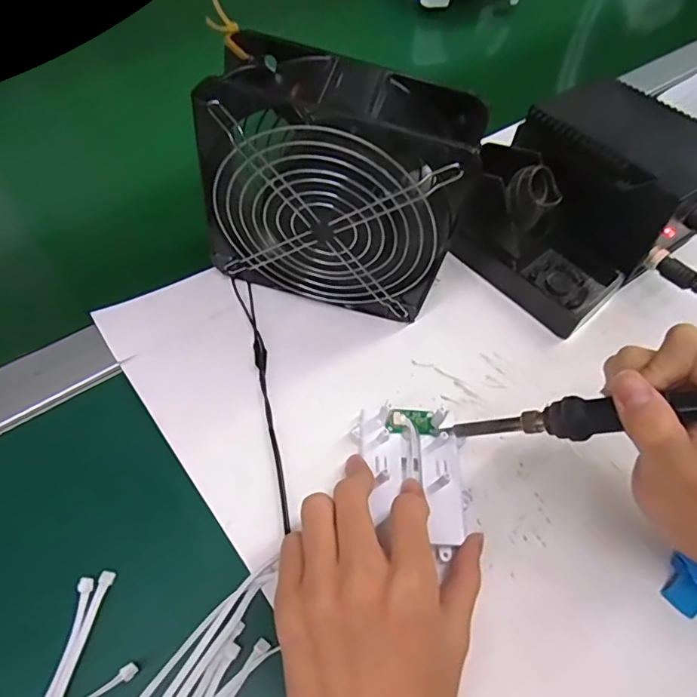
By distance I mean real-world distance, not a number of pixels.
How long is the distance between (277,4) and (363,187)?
0.55 m

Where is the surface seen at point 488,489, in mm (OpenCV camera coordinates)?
(85, 86, 316)

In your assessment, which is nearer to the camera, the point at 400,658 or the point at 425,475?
the point at 400,658

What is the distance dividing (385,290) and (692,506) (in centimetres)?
20.5

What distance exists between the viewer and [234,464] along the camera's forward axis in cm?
30.4

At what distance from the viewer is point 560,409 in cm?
26.8

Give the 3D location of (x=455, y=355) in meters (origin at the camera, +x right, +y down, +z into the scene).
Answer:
(0.076, 0.005, 0.367)

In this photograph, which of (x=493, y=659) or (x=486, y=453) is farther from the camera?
(x=486, y=453)

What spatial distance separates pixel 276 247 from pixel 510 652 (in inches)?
10.55

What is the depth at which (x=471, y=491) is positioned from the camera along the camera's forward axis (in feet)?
1.02

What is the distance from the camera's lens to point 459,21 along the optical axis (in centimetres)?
66.1

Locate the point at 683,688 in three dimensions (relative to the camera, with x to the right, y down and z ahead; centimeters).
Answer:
(17.3, 17.6, 26.8)

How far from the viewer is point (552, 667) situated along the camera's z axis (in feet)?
0.90

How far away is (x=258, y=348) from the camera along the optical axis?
0.35 metres

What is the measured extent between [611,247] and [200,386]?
0.32m

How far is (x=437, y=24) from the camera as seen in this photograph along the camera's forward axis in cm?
65.3

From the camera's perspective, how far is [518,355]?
371 millimetres

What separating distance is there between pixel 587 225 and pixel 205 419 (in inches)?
12.46

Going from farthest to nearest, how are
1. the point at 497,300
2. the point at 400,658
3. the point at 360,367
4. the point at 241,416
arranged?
the point at 497,300 → the point at 360,367 → the point at 241,416 → the point at 400,658

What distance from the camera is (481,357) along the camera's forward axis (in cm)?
36.9

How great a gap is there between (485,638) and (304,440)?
14.6cm

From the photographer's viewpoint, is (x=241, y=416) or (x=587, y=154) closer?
(x=241, y=416)

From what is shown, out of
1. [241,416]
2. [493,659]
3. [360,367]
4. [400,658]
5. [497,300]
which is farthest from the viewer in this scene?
[497,300]
